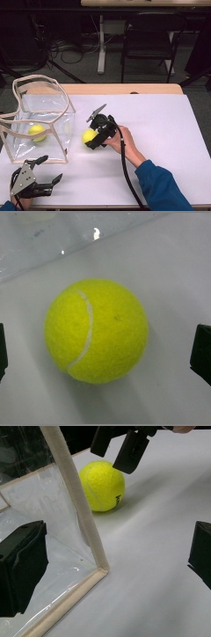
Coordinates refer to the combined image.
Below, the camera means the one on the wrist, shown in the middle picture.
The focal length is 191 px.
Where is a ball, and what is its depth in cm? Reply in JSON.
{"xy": [96, 330], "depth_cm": 9.3}
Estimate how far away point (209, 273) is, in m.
0.172
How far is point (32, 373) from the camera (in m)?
0.149
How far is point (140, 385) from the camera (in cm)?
14.4
